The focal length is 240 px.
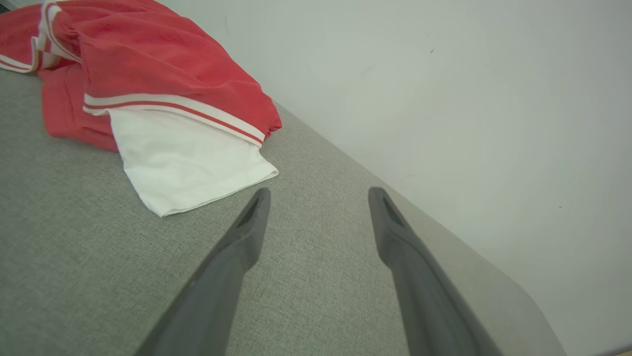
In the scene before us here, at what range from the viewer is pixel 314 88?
0.59 m

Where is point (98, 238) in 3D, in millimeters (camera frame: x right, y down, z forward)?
(-147, 33, 152)

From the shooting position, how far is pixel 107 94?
16.4 cm

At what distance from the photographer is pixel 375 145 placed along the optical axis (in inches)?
25.15

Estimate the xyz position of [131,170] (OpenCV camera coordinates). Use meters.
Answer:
(-0.152, -0.015, 0.188)

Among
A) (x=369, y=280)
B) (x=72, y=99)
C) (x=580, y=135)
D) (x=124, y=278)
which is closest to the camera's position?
(x=124, y=278)

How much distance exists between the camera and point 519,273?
2.559 ft

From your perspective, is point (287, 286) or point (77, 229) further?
point (287, 286)

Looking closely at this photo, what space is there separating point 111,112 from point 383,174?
0.61 m

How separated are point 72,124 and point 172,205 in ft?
0.30

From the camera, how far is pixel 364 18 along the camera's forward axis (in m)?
0.50

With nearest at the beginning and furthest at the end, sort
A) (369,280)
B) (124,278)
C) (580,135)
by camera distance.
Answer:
1. (124,278)
2. (369,280)
3. (580,135)

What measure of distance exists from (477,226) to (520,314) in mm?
331

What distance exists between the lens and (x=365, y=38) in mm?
522

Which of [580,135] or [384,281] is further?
[580,135]

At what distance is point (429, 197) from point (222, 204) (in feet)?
2.06

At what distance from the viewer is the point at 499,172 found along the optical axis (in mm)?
628

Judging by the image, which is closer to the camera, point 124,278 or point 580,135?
point 124,278

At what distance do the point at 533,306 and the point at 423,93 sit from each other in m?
0.54

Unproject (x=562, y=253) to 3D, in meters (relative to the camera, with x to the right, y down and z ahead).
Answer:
(0.771, 0.204, 0.719)

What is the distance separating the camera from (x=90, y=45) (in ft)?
0.47

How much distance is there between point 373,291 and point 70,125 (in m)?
0.30

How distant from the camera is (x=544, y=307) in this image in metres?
0.83
